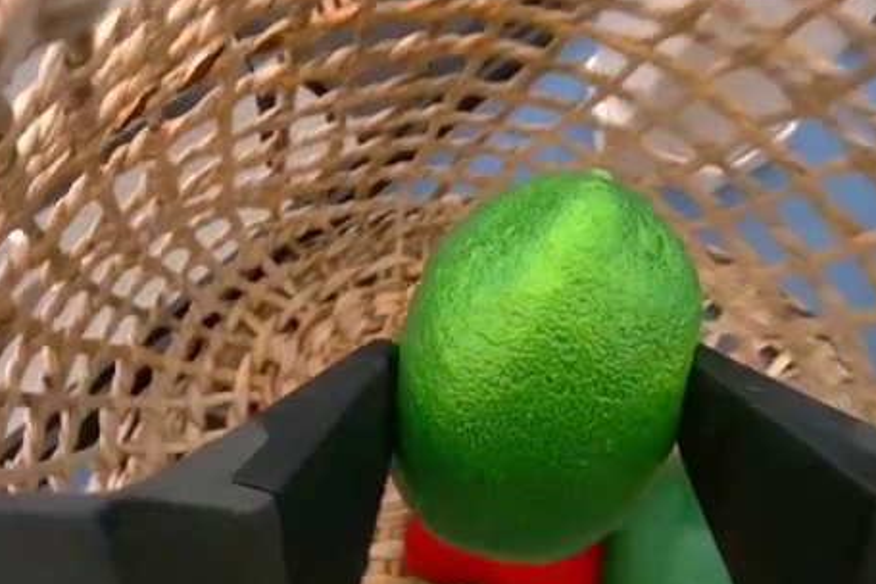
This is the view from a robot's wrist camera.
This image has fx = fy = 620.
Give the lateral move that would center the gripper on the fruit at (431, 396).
Left by 1.6 centimetres.
